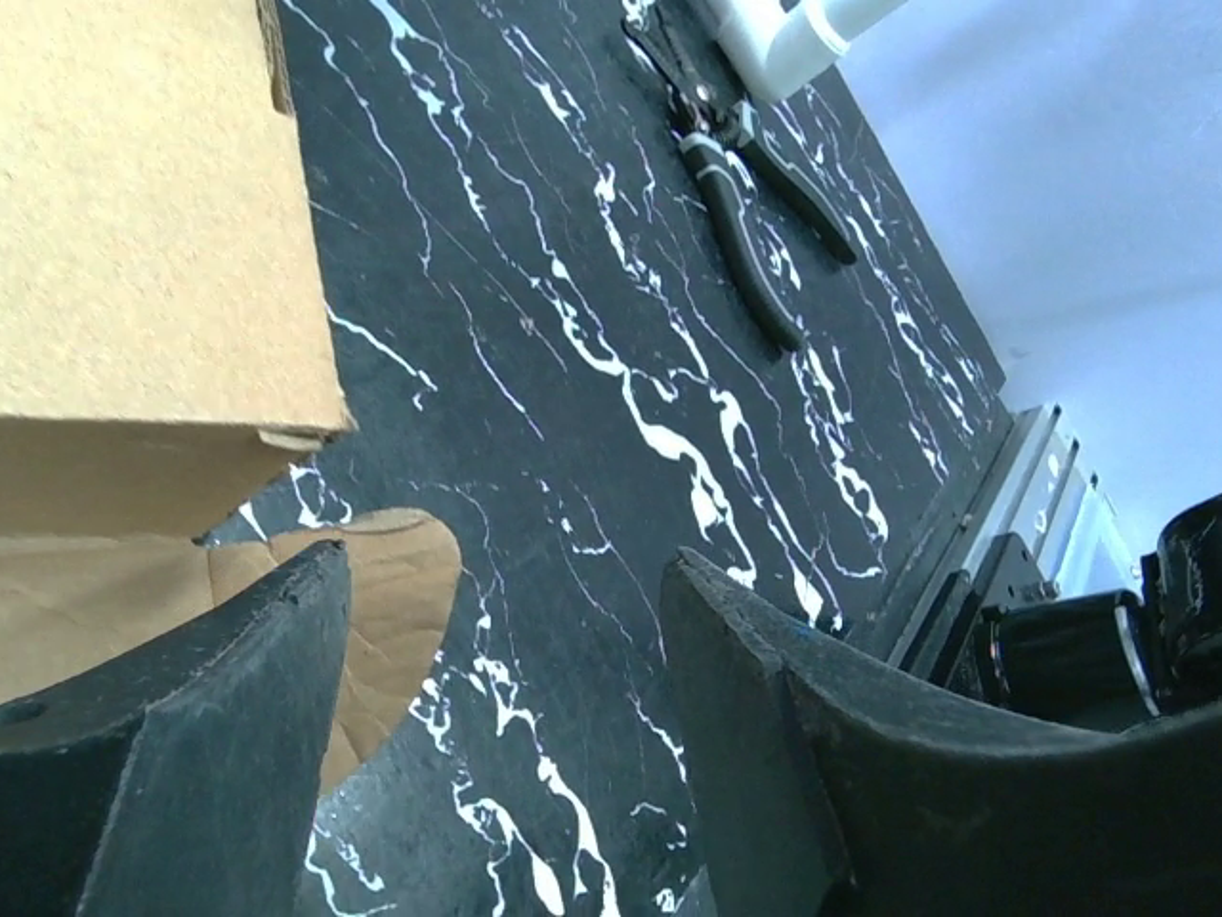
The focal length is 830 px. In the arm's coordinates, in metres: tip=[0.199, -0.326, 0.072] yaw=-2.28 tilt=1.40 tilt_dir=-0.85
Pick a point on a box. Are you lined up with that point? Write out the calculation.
Box: at (27, 354)
Spot straight below the gripper: (346, 634)
Gap right in the picture ~ -0.081 m
Gap up in the picture ~ 0.007 m
Picture right, in the arm's axes = (cos(yaw), sin(yaw)) = (cos(-2.28), sin(-2.28)) = (-0.651, -0.759)
Picture up, in the arm's axes = (-sin(yaw), cos(yaw)) = (0.759, -0.651)
Move = gap right * picture right + gap up * picture up = -0.081 * (-0.651, -0.759) + 0.007 * (0.759, -0.651) = (0.058, 0.057) m
New position = tip + move = (0.199, -0.326) + (0.058, 0.057) = (0.257, -0.269) m
Distance to move = sqrt(0.058**2 + 0.057**2) = 0.081 m
Lined up (within 0.02 m)? 0.081 >= 0.02, so no
